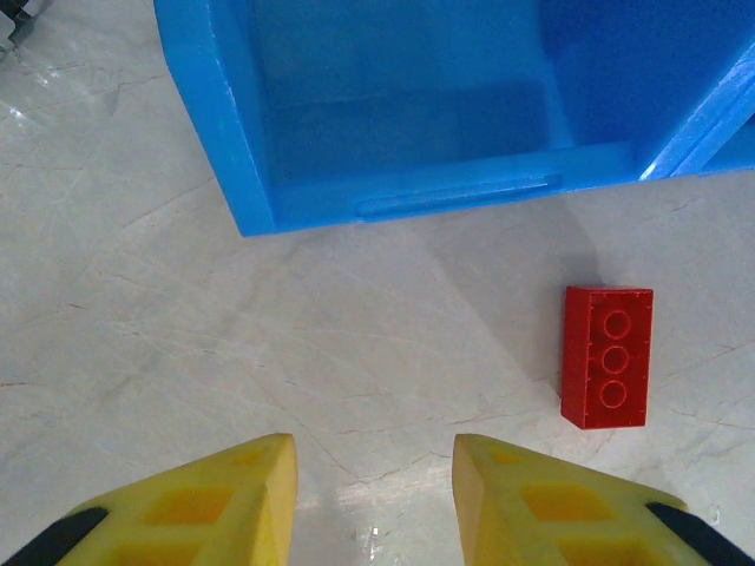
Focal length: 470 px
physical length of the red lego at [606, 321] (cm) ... 6.4
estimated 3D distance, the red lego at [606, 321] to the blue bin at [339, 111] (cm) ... 15.2
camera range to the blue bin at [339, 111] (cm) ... 20.4
